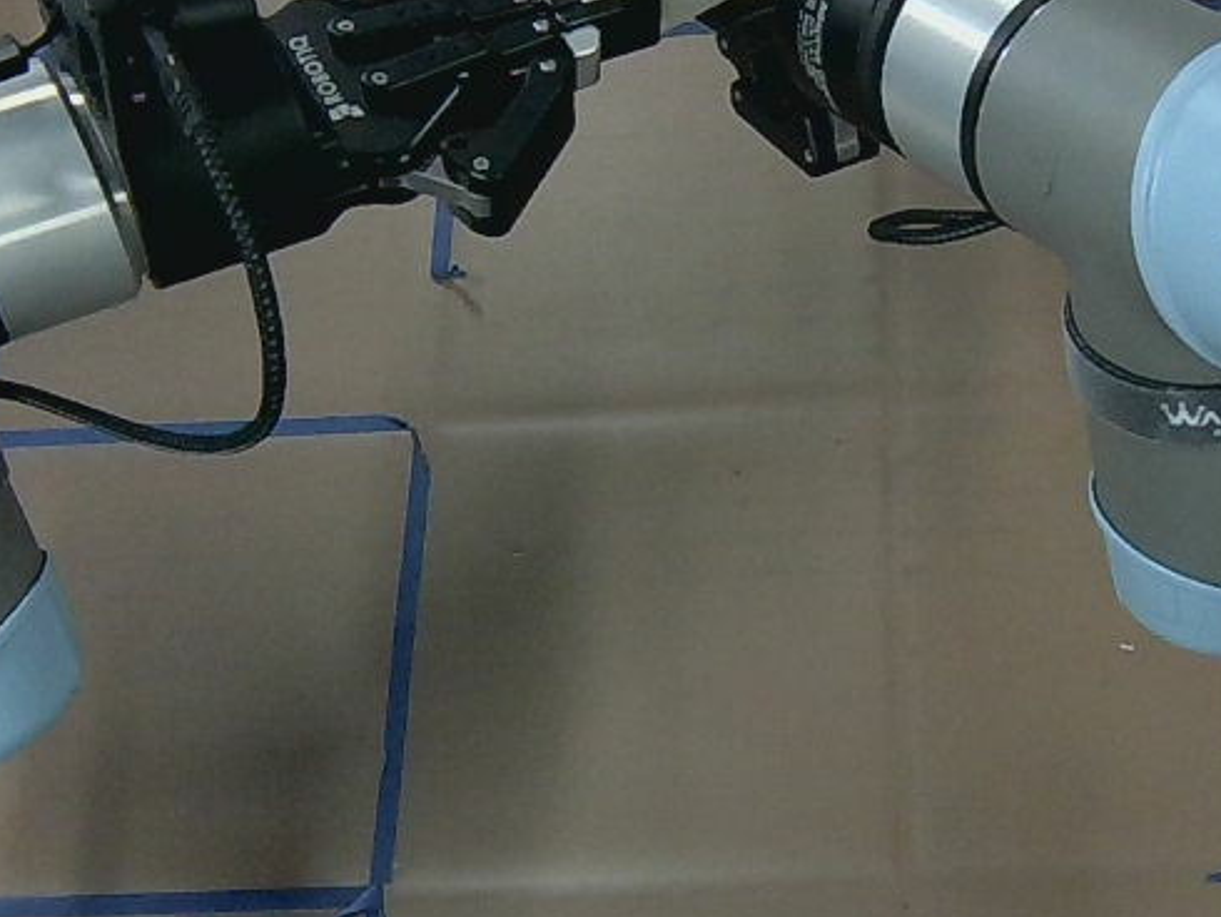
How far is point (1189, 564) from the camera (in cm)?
49.6
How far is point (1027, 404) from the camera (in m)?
0.877
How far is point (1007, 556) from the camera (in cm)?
84.5
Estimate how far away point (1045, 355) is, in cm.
89.3
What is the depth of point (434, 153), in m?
0.550
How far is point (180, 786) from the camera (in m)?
0.827
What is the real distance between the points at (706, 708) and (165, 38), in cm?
46.0
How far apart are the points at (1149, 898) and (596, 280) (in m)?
0.421
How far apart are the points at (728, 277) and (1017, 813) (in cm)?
31.6
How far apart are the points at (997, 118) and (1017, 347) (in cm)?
44.5
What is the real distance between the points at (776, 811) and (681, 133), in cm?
37.7
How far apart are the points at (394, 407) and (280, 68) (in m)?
0.404
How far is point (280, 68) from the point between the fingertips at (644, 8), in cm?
13.3
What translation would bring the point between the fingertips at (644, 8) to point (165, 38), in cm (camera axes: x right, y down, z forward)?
-10.4, 4.3, -14.8
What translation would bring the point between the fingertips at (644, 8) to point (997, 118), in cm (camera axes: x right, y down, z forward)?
11.0, 6.3, -14.1
